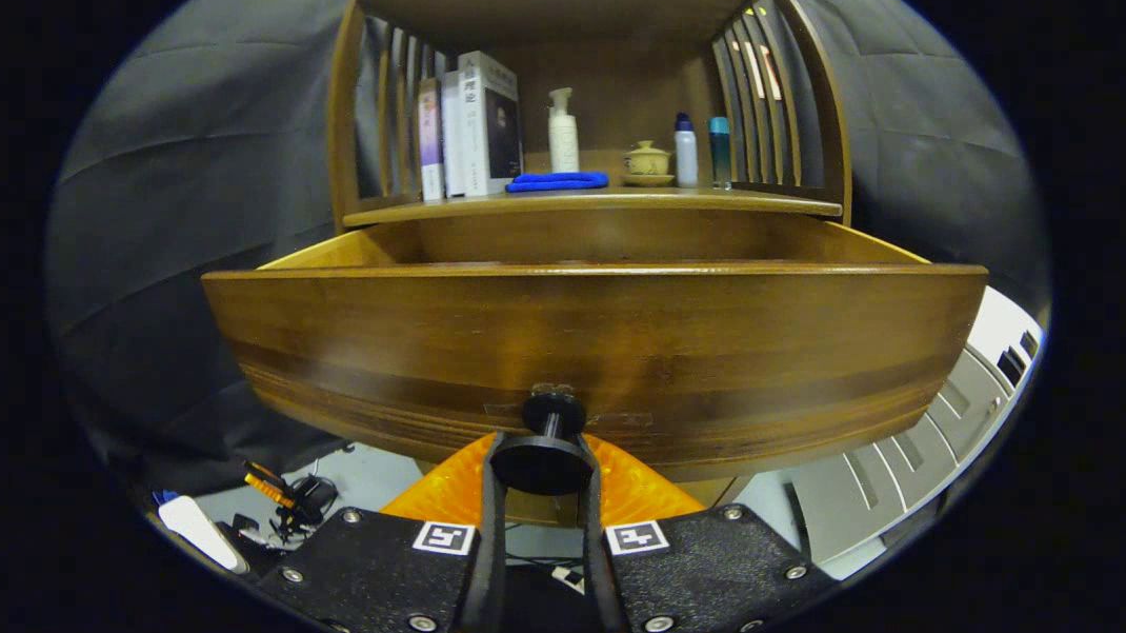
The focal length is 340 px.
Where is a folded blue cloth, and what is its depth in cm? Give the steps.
Pixel: (557, 180)
Endpoints: (509, 183), (608, 178)
Apparent span = √((608 − 509)² + (183 − 178)²) = 99 px
Real span ≈ 14.3 cm
Distance = focal length × real span / apparent span = 340 × 14.3 / 99 = 49.1 cm
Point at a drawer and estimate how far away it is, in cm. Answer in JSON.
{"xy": [594, 351], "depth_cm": 12.2}
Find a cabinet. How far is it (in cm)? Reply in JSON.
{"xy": [583, 57], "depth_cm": 50.7}
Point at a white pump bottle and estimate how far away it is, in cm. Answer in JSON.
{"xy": [561, 131], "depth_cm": 48.2}
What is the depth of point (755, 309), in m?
0.10
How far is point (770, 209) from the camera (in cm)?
25.7
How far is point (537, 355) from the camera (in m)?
0.13
